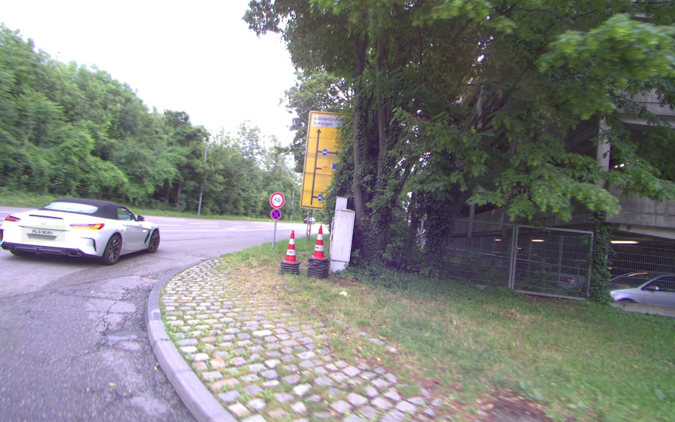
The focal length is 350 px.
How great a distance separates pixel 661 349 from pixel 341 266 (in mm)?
5971

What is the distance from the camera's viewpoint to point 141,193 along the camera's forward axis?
31.5 m

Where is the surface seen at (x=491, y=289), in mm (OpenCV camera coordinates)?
(4083, 1790, 9309)

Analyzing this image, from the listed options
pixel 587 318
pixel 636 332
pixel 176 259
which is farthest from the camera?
pixel 176 259

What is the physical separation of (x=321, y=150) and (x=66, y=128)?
23.1 m

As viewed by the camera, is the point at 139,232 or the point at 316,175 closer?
the point at 139,232

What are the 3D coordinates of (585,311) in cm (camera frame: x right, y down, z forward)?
(568, 203, 799)

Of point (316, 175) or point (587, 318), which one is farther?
point (316, 175)

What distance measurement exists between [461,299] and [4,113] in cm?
2577

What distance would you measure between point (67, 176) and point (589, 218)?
30.4 m

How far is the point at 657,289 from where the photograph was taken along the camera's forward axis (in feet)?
30.3

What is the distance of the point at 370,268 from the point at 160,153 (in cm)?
3263

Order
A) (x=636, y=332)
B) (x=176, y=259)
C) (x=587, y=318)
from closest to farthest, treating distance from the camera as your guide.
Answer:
(x=636, y=332) → (x=587, y=318) → (x=176, y=259)

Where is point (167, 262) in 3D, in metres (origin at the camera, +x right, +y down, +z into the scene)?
(-4.36, 1.04, 8.83)

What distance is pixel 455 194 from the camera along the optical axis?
31.9ft

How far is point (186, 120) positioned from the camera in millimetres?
34893

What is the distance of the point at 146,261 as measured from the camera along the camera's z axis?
8627mm

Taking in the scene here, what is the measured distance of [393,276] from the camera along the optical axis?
8969mm

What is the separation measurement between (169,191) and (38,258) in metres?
32.7

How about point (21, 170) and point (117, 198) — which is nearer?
point (21, 170)

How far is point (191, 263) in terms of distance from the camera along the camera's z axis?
922 cm

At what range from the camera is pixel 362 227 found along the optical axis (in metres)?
9.64

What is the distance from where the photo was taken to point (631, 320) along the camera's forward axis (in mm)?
7426
